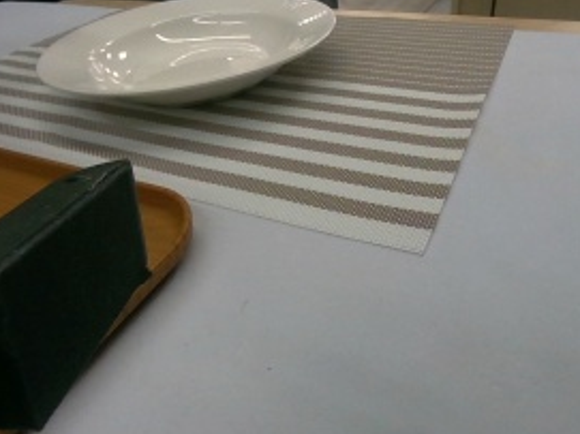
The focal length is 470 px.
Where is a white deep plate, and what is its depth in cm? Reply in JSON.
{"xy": [174, 52], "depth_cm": 39.2}
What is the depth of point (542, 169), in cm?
23.4
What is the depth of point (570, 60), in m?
0.340
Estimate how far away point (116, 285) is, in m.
0.081
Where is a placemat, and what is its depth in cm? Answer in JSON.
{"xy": [326, 152], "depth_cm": 26.2}
